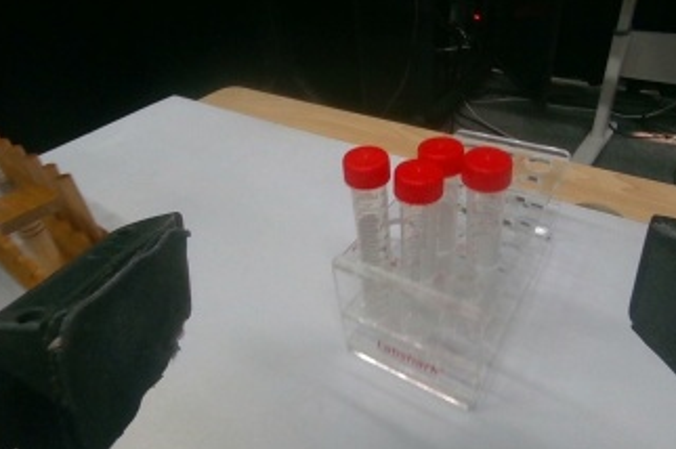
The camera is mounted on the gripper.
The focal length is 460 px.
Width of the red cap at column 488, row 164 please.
1.9 centimetres
